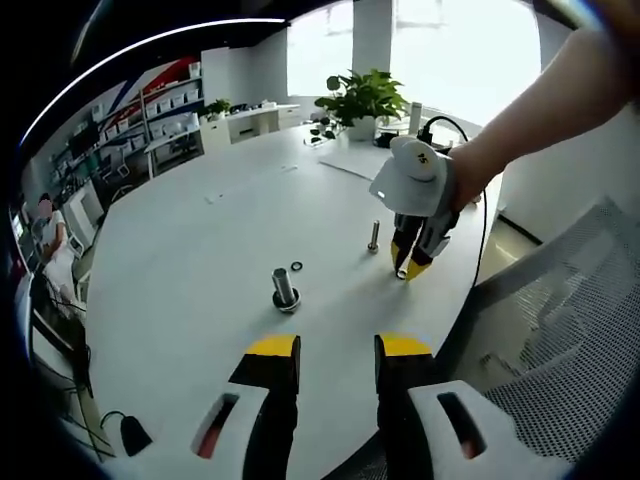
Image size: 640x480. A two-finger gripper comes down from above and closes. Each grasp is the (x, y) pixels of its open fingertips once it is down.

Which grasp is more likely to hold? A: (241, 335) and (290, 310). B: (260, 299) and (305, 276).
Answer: B

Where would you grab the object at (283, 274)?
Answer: [[265, 304], [302, 275]]

